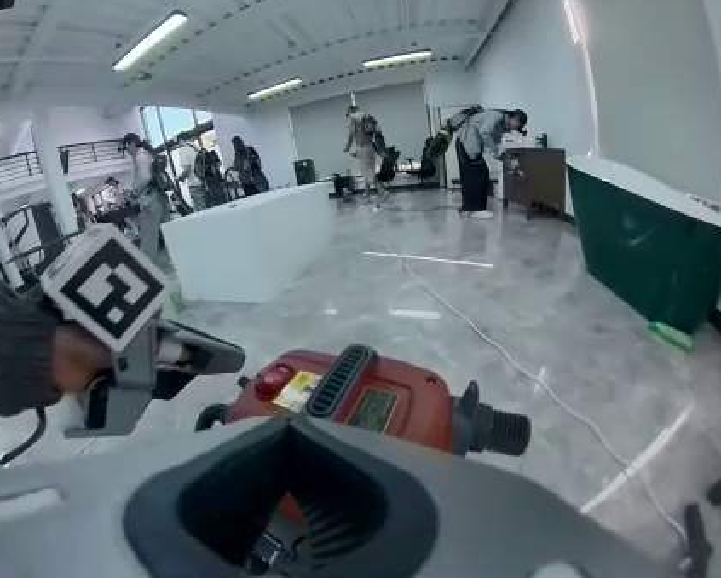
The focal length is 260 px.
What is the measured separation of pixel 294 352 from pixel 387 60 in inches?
223.39

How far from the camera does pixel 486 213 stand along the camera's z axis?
2.972 metres

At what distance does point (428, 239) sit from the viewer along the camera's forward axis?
231.7 centimetres

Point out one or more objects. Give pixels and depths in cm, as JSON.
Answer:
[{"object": "switch", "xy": [270, 382], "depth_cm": 29.6}]

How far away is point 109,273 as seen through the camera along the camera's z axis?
117 millimetres

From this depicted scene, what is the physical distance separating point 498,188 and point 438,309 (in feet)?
12.804

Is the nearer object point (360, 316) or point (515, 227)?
point (360, 316)

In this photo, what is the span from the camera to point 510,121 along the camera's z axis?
7.547 feet

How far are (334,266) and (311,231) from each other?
40.9 cm

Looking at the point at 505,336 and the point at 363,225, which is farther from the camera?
the point at 363,225

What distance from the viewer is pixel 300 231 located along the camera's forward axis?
1.831 metres

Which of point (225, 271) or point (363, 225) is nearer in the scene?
point (225, 271)

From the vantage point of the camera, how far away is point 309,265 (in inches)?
77.62

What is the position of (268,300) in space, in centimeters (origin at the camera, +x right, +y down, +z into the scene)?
(-54.0, 7.2, 145.3)

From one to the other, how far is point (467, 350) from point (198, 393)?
1.031 meters

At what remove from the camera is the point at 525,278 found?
58.23 inches

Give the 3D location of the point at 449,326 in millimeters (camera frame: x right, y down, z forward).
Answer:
(383, 158, 1121)

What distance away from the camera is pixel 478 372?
864mm
